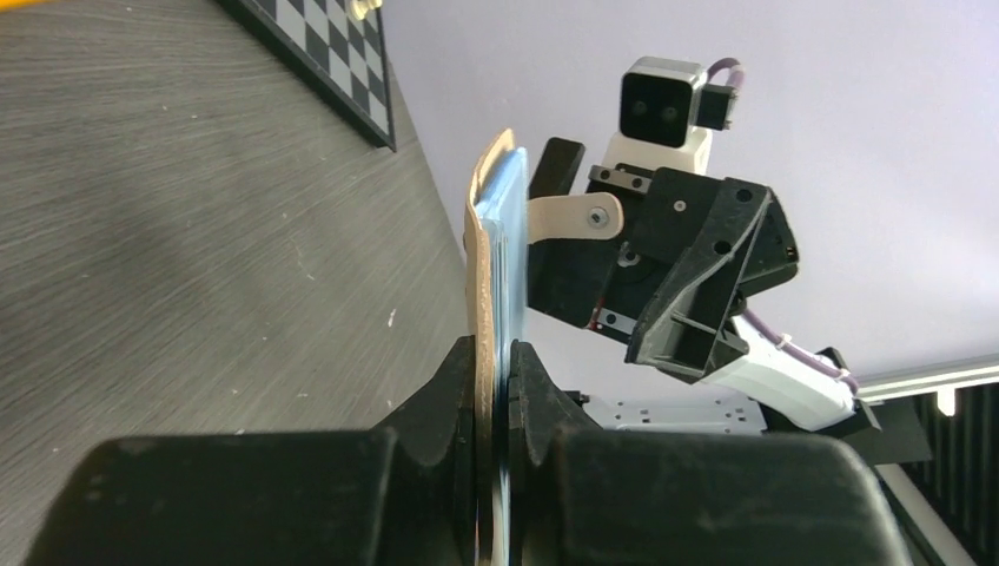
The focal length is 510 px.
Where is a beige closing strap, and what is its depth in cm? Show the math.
Pixel: (574, 217)
Edge pixels: (574, 195), (576, 239)
Size in pixels = sqrt((576 - 574)^2 + (239 - 195)^2) = 44 px
True size: about 2.4 cm
Distance = focal length * true size / size in pixels = 510 * 2.4 / 44 = 27.8 cm
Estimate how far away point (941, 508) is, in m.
3.097
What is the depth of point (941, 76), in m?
0.641
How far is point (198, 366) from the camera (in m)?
0.284
